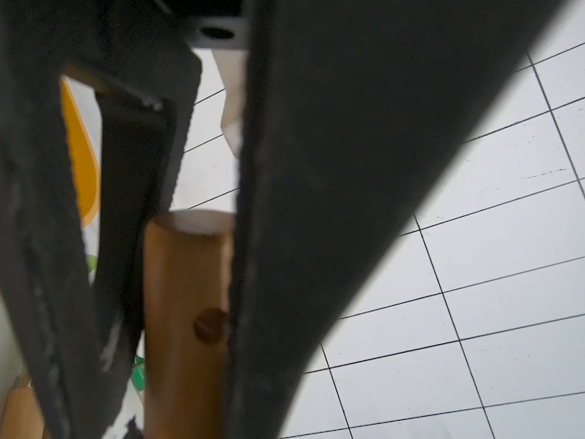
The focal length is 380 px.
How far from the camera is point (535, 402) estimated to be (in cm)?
52.6

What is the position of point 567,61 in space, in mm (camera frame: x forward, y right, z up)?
(519, 293, 162)

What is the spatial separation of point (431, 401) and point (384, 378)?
0.194 feet

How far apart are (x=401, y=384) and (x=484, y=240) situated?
0.20 m

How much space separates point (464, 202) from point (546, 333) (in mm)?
167

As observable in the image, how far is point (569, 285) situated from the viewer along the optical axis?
525 mm

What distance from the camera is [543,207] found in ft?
1.72

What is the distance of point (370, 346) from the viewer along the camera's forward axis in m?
0.54

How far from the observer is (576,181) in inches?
20.57

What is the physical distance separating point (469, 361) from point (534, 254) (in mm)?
141

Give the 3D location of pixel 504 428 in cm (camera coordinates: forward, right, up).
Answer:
(52.9, 24.6, -23.8)

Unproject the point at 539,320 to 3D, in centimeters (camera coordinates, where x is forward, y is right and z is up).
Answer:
(52.7, 27.8, -11.3)

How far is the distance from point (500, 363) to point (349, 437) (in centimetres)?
20.5

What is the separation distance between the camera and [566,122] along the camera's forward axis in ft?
1.71

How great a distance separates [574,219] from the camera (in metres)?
0.52

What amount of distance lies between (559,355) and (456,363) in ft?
0.34

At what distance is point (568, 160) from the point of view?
52.3 centimetres

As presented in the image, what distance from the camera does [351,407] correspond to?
21.43 inches
